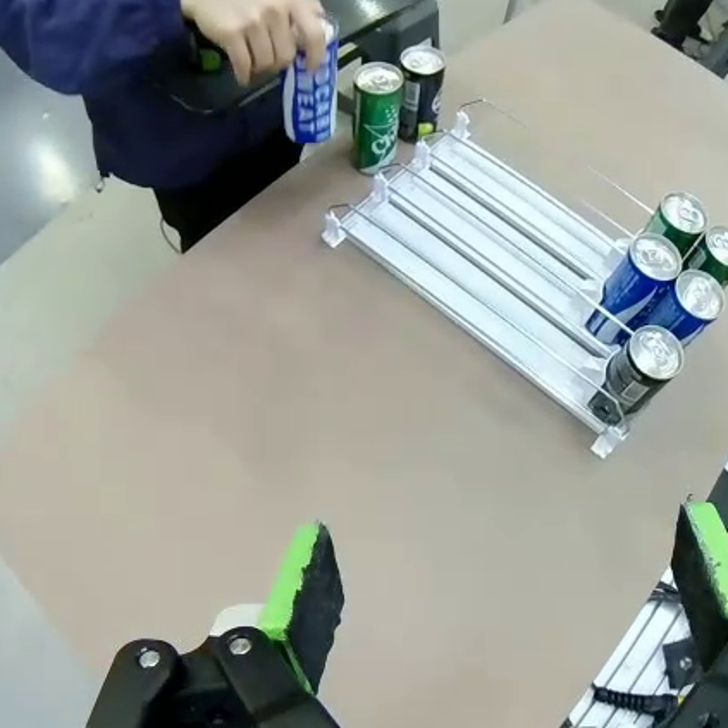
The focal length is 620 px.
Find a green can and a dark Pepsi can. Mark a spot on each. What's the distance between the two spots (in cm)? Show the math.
Green can: pixel (376, 114), depth ≈ 62.4 cm
Dark Pepsi can: pixel (420, 90), depth ≈ 65.9 cm
Gap in the image plane ≈ 6.3 cm
Depth gap = 65.9 − 62.4 = 3.5 cm
Total distance = √(gap in the image plane² + depth gap²) = √(6.3² + 3.5²) = 7.2 cm
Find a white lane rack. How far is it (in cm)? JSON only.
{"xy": [493, 246], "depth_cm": 68.5}
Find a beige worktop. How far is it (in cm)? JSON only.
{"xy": [253, 420], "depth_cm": 57.0}
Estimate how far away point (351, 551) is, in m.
0.534
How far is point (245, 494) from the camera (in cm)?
54.0
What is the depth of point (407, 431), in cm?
58.9
